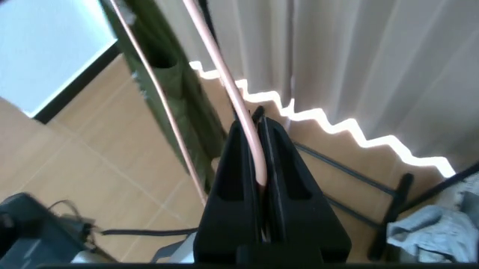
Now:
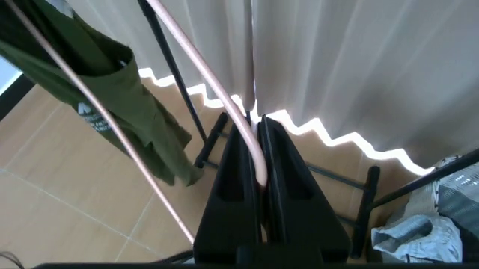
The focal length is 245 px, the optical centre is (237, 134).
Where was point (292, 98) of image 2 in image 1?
[327, 97]
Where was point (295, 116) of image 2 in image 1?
[330, 115]
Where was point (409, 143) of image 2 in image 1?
[450, 152]
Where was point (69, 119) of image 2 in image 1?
[128, 99]
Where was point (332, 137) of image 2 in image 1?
[367, 139]
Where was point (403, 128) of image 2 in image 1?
[443, 136]
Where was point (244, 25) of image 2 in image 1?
[286, 22]
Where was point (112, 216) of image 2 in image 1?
[152, 185]
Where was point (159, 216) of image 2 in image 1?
[191, 191]
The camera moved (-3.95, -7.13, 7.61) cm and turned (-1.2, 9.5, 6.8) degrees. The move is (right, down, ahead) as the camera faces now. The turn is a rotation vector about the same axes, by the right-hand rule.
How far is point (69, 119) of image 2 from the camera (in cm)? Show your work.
Match in image 1: (128, 99)
Lens distortion: small
With the camera's turn undone = (128, 99) rotated by (1.2, -9.5, -6.8) degrees = (70, 107)
Disparity in y = 107 - 119 = -12 px
Pixels from centre = 107 - 134 = -27 px
Depth = (focal length × move down - pixels from centre × move ahead) / disparity = (245 × (-7.13) - (-27) × 7.61) / (-12) = (-1746.85 - (-205.47)) / (-12) = -1541.38 / (-12) = 128.4 cm
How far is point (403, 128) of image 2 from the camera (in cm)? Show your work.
Match in image 1: (443, 136)
Lens distortion: small
With the camera's turn undone = (443, 136) rotated by (1.2, -9.5, -6.8) degrees = (381, 111)
Disparity in x = 381 - 403 = -22 px
Pixels from centre = 381 - 237 = 144 px
Depth = (focal length × move right - pixels from centre × move ahead) / disparity = (245 × (-3.95) - 144 × 7.61) / (-22) = (-967.75 - 1095.84) / (-22) = -2063.59 / (-22) = 93.8 cm
